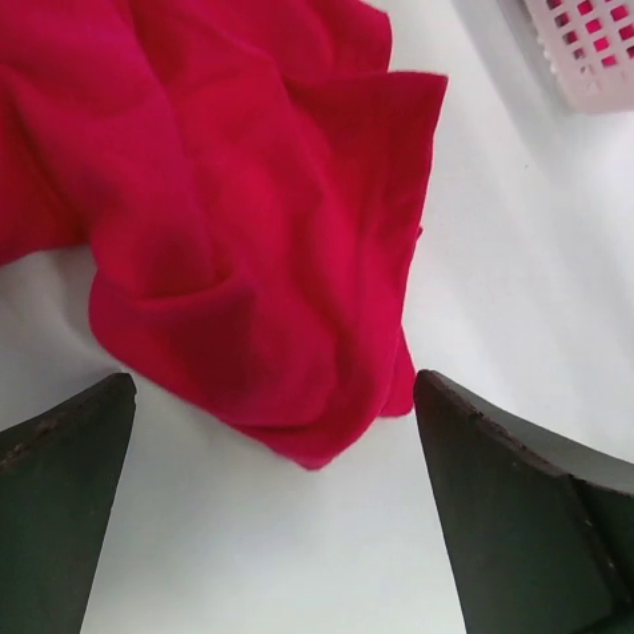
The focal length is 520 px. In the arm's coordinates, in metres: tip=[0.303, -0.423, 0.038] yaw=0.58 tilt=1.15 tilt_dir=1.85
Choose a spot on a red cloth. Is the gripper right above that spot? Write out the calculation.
Red cloth: pixel (233, 147)
Spot straight below the gripper: (260, 386)
Error right in the picture ≈ -0.006 m
Error up in the picture ≈ 0.079 m
Picture right, in the arm's axes = (cos(yaw), sin(yaw)) = (cos(0.58), sin(0.58)) = (0.836, 0.548)
Picture up, in the arm's axes = (-sin(yaw), cos(yaw)) = (-0.548, 0.836)
Move = error right × picture right + error up × picture up = -0.006 × (0.836, 0.548) + 0.079 × (-0.548, 0.836) = (-0.048, 0.063) m
New position = tip + move = (0.303, -0.423) + (-0.048, 0.063) = (0.255, -0.360) m
Length of the move = √((-0.048)² + 0.063²) = 0.079 m
Lined up (within 0.02 m)? 0.079 ≥ 0.02, so no
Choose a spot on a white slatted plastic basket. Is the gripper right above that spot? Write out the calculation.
White slatted plastic basket: pixel (621, 53)
Spot straight below the gripper: (260, 386)
Error right in the picture ≈ 0.203 m
Error up in the picture ≈ 0.178 m
Picture right, in the arm's axes = (cos(yaw), sin(yaw)) = (cos(0.58), sin(0.58)) = (0.836, 0.548)
Picture up, in the arm's axes = (-sin(yaw), cos(yaw)) = (-0.548, 0.836)
Move = error right × picture right + error up × picture up = 0.203 × (0.836, 0.548) + 0.178 × (-0.548, 0.836) = (0.072, 0.260) m
New position = tip + move = (0.303, -0.423) + (0.072, 0.260) = (0.375, -0.163) m
Length of the move = √(0.072² + 0.260²) = 0.270 m
Lined up (within 0.02 m)? 0.270 ≥ 0.02, so no
